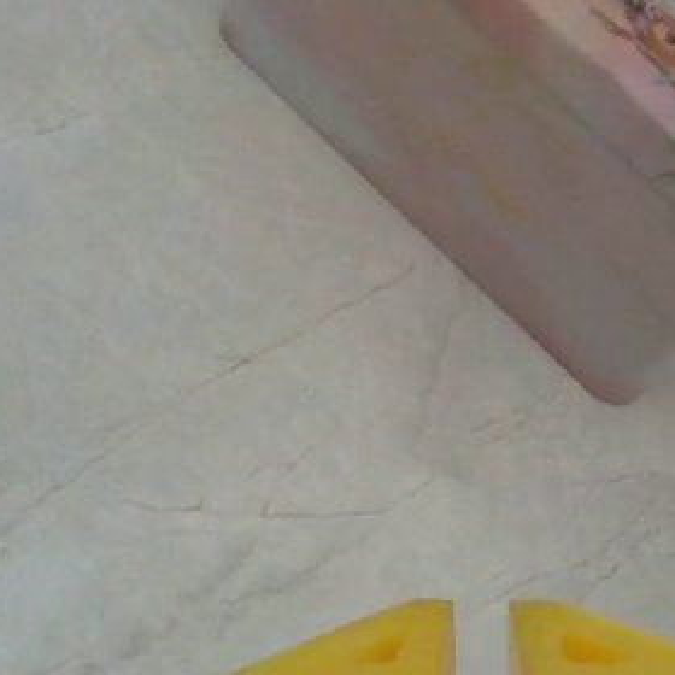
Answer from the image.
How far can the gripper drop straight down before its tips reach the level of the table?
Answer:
4.9 in
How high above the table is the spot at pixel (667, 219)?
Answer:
2.7 in
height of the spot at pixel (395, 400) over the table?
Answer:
0.0 in
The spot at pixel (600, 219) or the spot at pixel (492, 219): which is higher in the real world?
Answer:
the spot at pixel (600, 219)
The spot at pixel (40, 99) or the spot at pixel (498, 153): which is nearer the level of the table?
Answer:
the spot at pixel (40, 99)
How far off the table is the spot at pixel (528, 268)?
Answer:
0.7 in
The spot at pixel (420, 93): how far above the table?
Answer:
1.6 in
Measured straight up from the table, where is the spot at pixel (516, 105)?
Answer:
2.4 in
